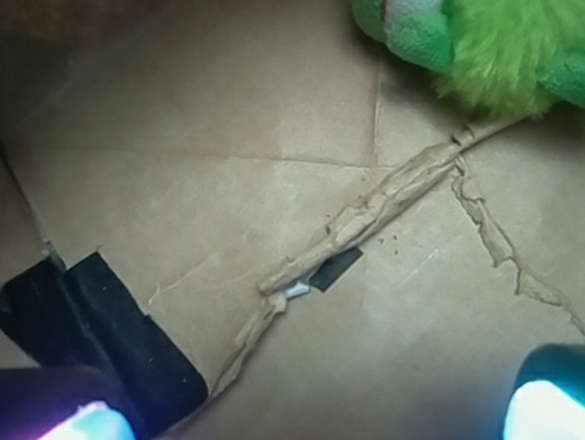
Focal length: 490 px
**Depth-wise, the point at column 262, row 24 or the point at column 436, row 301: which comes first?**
The point at column 436, row 301.

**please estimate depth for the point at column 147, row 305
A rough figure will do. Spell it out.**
One hundred twenty-two millimetres.

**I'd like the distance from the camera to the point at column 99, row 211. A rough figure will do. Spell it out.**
One hundred twenty-nine millimetres.

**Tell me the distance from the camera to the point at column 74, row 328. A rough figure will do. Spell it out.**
One hundred twenty-two millimetres.

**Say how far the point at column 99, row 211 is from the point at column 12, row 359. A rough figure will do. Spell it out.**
Forty-two millimetres.

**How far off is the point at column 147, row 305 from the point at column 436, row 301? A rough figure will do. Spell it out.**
Seventy-one millimetres.

